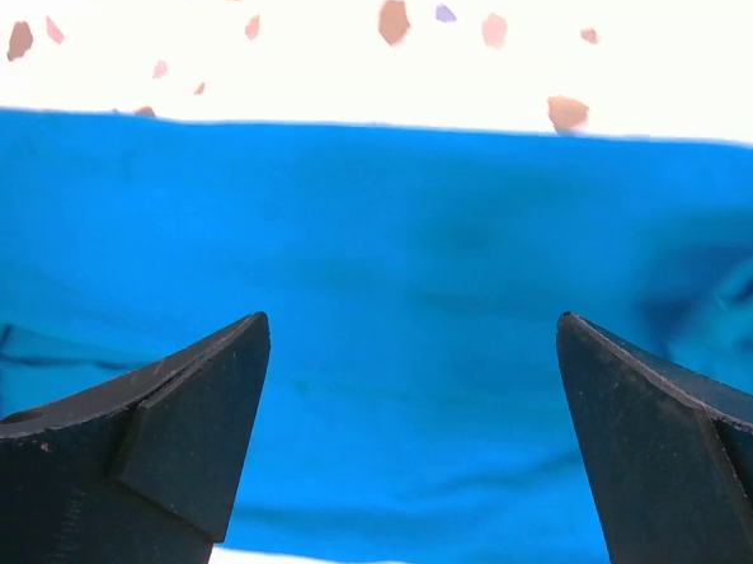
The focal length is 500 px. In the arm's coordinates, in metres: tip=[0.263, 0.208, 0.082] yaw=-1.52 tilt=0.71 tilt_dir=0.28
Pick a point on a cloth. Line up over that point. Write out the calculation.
Cloth: pixel (413, 262)
Spot straight below the gripper: (445, 278)
Gap right in the picture ~ -0.015 m
Gap up in the picture ~ 0.007 m
Picture right, in the arm's axes = (cos(yaw), sin(yaw)) = (cos(-1.52), sin(-1.52)) = (0.051, -0.999)
Picture up, in the arm's axes = (-sin(yaw), cos(yaw)) = (0.999, 0.051)
Move = gap right * picture right + gap up * picture up = -0.015 * (0.051, -0.999) + 0.007 * (0.999, 0.051) = (0.006, 0.015) m
Target = tip + move = (0.263, 0.208) + (0.006, 0.015) = (0.269, 0.223) m
Distance to move = sqrt(0.006**2 + 0.015**2) = 0.016 m
Lined up to begin with (within 0.02 m)? 0.016 < 0.02, so yes
